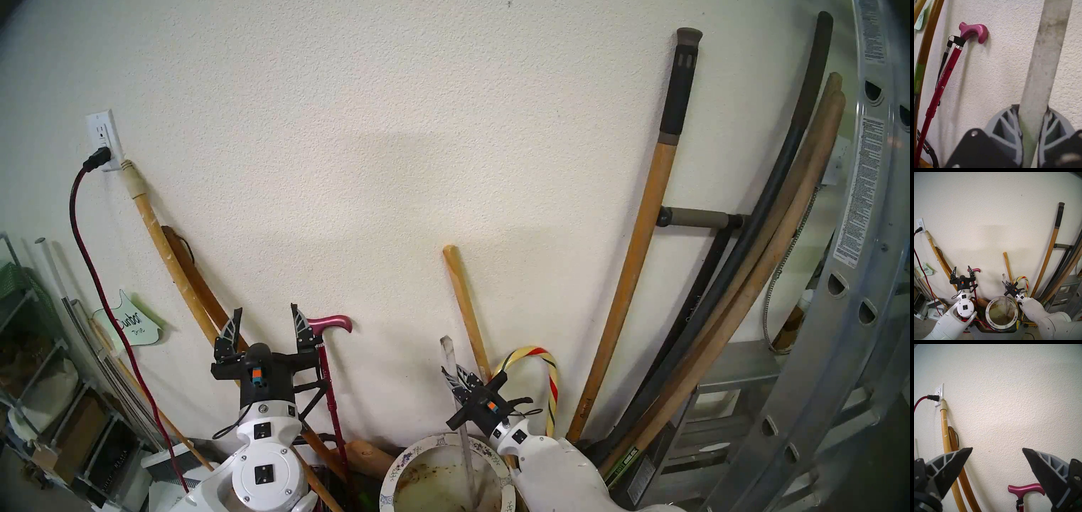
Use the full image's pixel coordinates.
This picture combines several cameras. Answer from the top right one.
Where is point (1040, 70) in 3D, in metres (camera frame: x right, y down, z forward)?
(0.031, -0.010, 0.099)

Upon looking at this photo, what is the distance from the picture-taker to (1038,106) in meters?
0.102

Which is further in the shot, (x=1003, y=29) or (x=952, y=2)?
(x=952, y=2)

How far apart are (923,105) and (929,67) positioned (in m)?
0.173

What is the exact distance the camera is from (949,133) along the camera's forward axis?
44.4 cm

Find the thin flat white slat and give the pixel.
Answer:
[1047, 53]

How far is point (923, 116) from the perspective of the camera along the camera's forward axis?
61.6cm

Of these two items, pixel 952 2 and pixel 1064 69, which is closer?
pixel 1064 69

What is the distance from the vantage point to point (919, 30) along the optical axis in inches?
27.89

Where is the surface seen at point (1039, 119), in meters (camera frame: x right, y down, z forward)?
(0.031, 0.028, 0.103)

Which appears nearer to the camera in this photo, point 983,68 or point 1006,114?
point 1006,114

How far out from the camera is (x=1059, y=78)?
0.638 feet

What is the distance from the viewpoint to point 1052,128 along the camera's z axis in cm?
8.5

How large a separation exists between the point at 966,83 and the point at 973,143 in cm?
30.7

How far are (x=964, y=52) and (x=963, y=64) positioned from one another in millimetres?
34

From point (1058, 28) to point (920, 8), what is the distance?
1.509ft

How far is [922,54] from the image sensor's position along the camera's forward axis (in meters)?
0.439

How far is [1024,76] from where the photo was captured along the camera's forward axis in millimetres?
241
